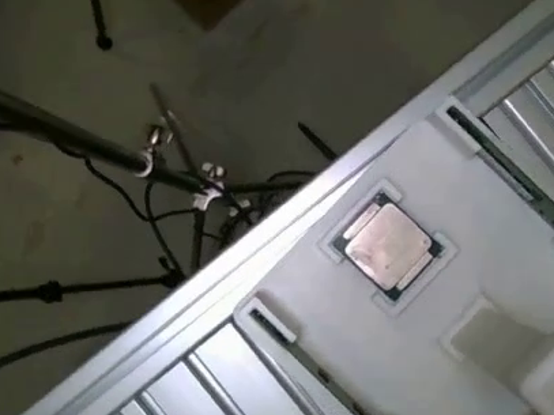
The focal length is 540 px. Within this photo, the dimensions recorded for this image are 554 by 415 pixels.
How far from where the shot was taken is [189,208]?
3.989ft

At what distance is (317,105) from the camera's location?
3.928 feet

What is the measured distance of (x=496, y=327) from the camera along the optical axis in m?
0.272

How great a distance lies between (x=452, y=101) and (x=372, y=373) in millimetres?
172

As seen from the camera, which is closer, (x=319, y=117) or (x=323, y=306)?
(x=323, y=306)

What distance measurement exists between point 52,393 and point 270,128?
0.913 meters

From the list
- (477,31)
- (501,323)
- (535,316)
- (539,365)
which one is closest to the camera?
(539,365)

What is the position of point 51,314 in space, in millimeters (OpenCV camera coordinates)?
(-506, 243, 1232)

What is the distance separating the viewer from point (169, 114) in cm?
122.5

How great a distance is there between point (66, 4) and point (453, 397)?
128.3 cm

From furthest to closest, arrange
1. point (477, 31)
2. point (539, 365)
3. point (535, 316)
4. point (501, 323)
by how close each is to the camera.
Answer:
point (477, 31) → point (535, 316) → point (501, 323) → point (539, 365)

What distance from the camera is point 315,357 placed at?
1.079 ft

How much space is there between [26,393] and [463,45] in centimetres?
124.6

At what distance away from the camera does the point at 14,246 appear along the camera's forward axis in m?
1.253

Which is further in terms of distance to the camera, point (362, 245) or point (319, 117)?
point (319, 117)

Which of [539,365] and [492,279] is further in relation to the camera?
[492,279]

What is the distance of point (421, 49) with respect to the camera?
3.894 feet

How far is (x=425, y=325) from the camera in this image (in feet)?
1.058

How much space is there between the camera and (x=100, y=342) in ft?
3.991

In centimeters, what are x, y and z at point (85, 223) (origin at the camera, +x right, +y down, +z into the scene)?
(-42.9, 3.8, 123.9)

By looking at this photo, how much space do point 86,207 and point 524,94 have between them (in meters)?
1.082

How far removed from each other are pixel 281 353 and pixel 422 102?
0.600 ft

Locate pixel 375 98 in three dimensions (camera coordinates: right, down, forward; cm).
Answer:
(21.8, -24.0, 118.4)
